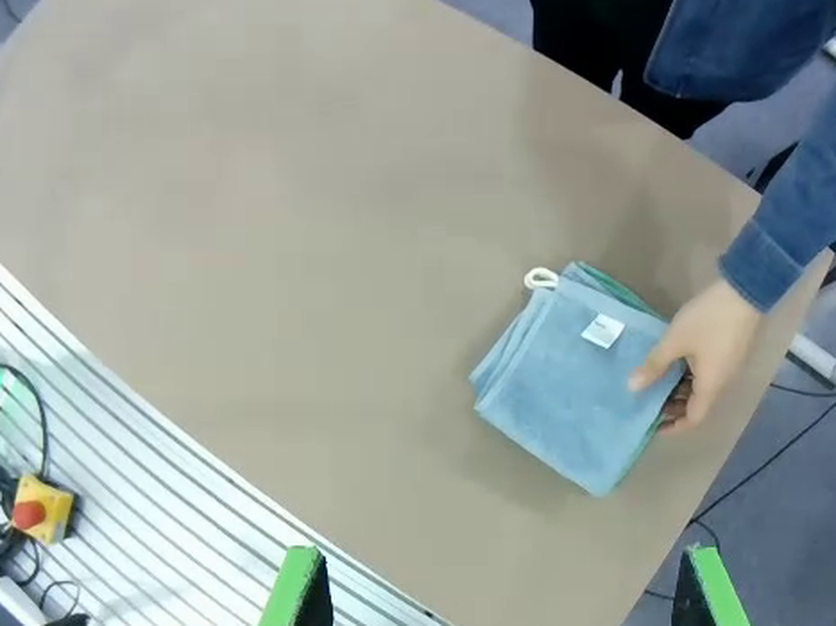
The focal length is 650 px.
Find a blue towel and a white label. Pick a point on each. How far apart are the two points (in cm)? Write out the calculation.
Blue towel: at (552, 376), depth ≈ 64.6 cm
White label: at (604, 329), depth ≈ 64.9 cm
Gap across the image ≈ 7.1 cm
Depth gap = 64.9 − 64.6 = 0.3 cm
Straight-line distance = √(gap across the image² + depth gap²) = √(7.1² + 0.3²) = 7.1 cm
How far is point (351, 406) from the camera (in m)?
0.665
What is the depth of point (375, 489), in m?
0.657
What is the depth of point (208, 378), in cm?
66.0
